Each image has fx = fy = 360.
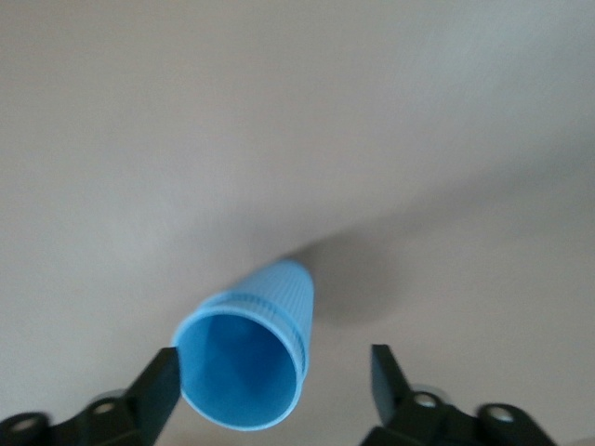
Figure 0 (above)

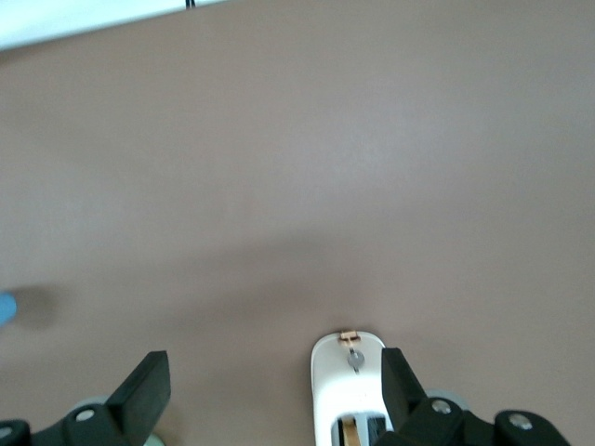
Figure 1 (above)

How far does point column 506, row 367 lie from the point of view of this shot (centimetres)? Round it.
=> 65
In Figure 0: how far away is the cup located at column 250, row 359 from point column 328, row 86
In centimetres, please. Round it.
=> 22
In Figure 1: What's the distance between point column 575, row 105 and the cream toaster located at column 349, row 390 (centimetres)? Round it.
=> 59
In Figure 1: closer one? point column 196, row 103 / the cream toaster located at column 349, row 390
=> cream toaster located at column 349, row 390
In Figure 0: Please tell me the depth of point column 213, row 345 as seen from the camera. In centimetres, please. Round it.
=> 25
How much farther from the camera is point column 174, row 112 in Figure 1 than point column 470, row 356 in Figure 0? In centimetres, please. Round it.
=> 32
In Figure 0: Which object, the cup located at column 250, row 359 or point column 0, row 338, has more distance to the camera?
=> point column 0, row 338
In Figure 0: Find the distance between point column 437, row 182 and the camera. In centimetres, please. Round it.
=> 29
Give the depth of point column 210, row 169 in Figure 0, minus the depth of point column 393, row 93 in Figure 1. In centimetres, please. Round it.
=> -29
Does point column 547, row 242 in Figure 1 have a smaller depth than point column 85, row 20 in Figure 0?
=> no
